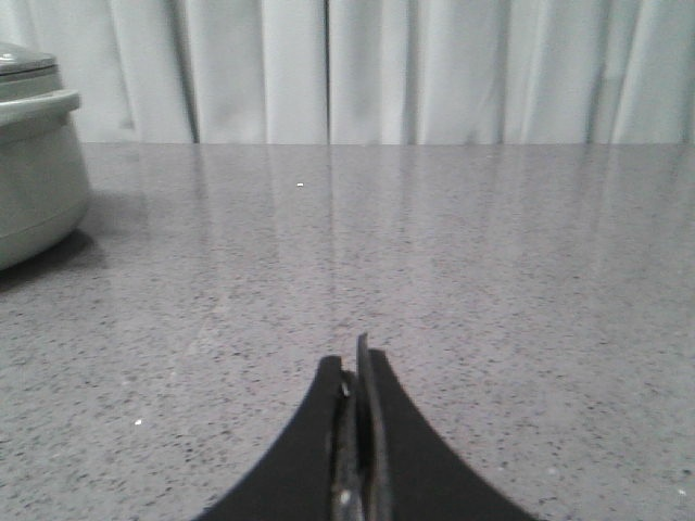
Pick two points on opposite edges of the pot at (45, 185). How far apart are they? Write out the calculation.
Actual size ≈ 14.2 cm
Opposite edges: (45, 53), (45, 248)
Size in pixels = 248 - 53 = 195 px
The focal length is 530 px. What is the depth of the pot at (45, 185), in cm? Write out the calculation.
Distance = focal length × actual size / size in pixels = 530 × 14.2 / 195 = 38.6 cm
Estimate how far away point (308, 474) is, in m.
0.071
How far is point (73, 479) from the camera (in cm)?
21.7
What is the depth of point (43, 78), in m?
0.382
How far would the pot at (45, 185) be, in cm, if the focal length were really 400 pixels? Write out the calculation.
Distance = focal length × actual size / size in pixels = 400 × 14.2 / 195 = 29.1 cm
